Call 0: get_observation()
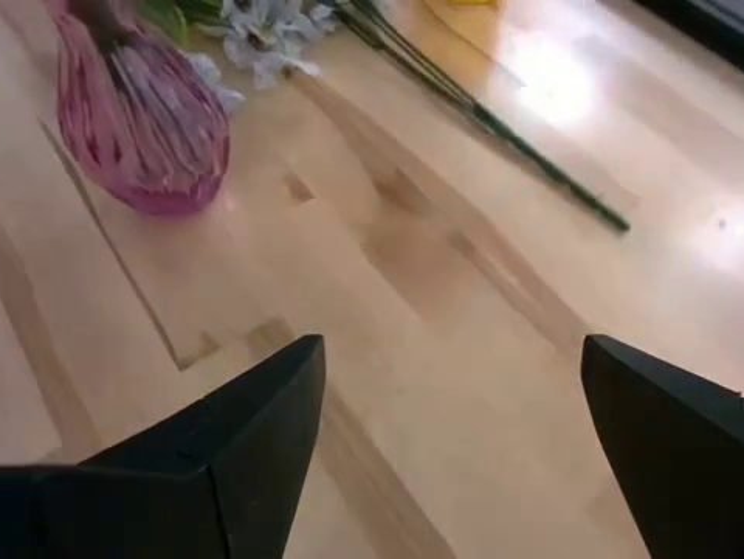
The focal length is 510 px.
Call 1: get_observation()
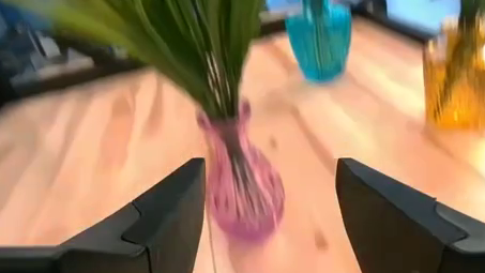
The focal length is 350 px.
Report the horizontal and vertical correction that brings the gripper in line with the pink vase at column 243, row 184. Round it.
That's 1 in to the left and 3 in down.
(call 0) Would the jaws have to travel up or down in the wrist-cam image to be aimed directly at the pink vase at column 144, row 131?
Up from the camera's view.
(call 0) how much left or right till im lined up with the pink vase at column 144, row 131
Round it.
4 in to the left.
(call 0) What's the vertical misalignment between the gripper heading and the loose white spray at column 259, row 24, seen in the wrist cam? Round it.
Target offset 3 in up.
